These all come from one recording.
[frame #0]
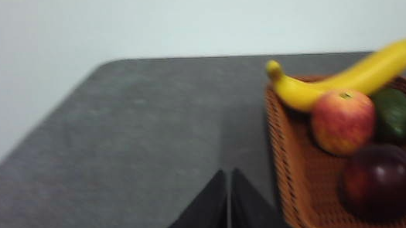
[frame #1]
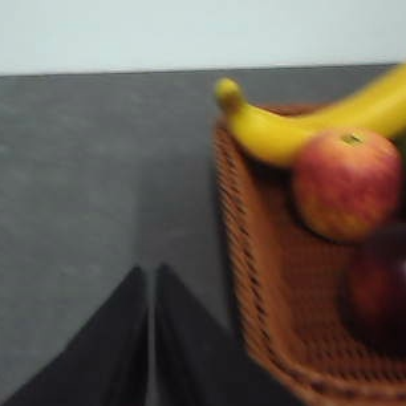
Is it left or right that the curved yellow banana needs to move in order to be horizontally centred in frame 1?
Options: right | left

left

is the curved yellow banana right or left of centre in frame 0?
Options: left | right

right

